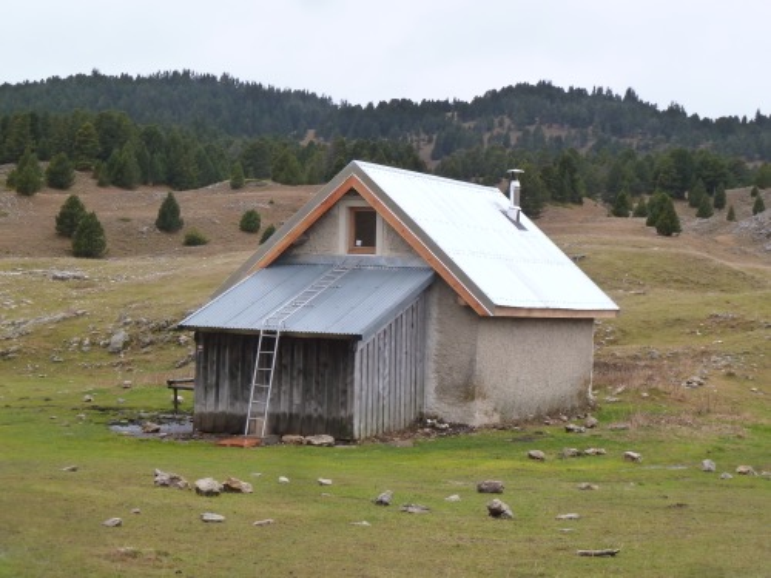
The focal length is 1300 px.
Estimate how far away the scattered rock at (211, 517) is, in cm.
1582.8
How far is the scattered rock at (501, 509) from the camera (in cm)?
1728.1
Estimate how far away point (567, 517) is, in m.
17.461
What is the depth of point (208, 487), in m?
17.961
